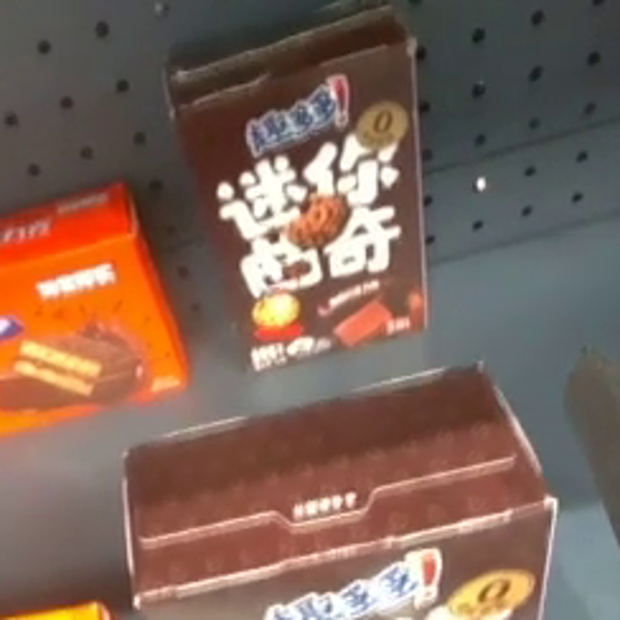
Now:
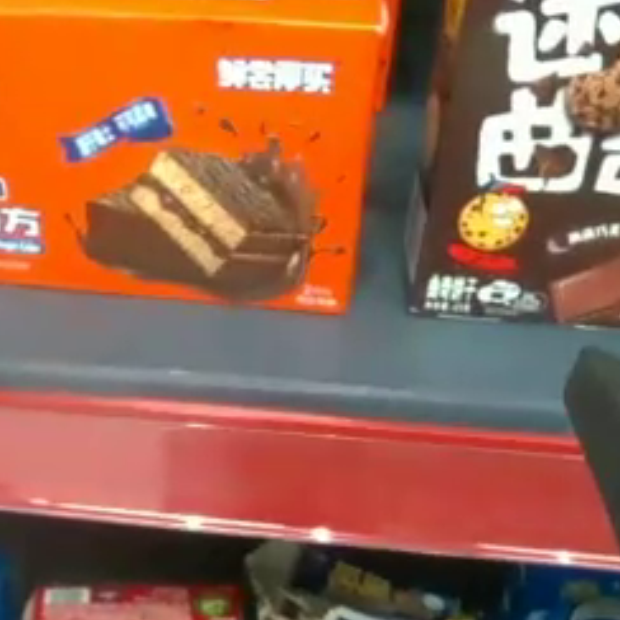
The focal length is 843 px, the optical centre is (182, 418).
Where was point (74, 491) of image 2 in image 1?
out of view
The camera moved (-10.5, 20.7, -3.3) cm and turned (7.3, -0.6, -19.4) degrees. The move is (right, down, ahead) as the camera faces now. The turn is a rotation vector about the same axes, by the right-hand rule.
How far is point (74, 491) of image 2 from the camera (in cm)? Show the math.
In image 1: out of view, so can't triangulate
Depth by eye ≈ 27.6 cm
